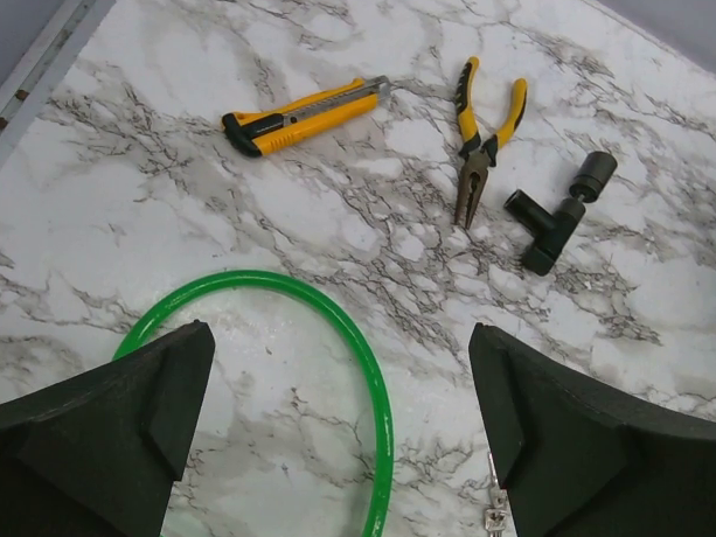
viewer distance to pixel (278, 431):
0.322 m
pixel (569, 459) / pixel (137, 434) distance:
0.090 m
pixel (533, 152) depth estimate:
0.430 m
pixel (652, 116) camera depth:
0.479 m
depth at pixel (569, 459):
0.081 m
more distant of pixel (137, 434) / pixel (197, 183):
pixel (197, 183)
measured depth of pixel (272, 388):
0.327 m
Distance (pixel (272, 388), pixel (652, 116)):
0.471 m
